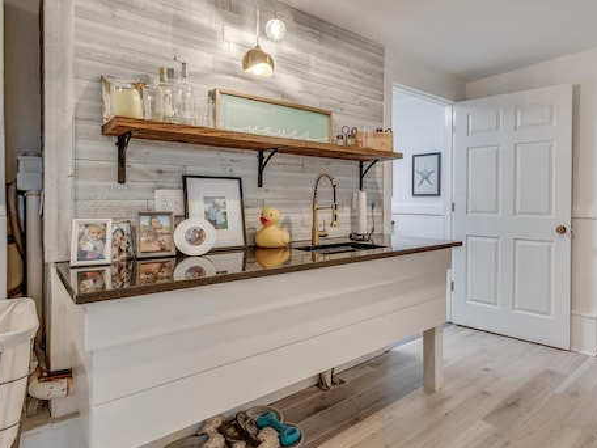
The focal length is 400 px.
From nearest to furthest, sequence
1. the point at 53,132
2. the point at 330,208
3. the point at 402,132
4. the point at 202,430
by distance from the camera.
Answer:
1. the point at 53,132
2. the point at 202,430
3. the point at 330,208
4. the point at 402,132

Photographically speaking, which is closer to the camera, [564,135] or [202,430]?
[202,430]

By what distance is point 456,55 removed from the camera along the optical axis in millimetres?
2912

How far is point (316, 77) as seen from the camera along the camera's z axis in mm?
2388

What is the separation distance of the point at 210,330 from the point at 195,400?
0.75 feet

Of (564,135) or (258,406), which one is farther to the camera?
(564,135)

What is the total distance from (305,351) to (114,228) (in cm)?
91

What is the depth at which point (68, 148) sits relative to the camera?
5.45 feet

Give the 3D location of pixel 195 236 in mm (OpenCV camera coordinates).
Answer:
(-426, 50, 1751)

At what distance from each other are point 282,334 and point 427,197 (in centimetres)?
298

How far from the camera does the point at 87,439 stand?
4.31 feet

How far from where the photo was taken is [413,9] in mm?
2233

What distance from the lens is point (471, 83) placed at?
11.4 feet

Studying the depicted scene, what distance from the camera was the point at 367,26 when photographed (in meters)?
2.48

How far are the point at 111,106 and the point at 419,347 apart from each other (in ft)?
8.25

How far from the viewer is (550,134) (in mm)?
2801

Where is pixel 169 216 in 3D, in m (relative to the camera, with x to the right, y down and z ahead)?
(-0.54, -0.03, 1.78)

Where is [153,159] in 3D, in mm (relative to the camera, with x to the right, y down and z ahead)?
(-637, -293, 1858)

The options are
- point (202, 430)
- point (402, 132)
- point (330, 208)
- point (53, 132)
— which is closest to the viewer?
point (53, 132)

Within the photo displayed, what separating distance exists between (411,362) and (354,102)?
180cm

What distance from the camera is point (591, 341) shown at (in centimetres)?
275

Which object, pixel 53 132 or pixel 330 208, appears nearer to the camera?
pixel 53 132

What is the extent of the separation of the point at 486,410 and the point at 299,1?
2436 mm
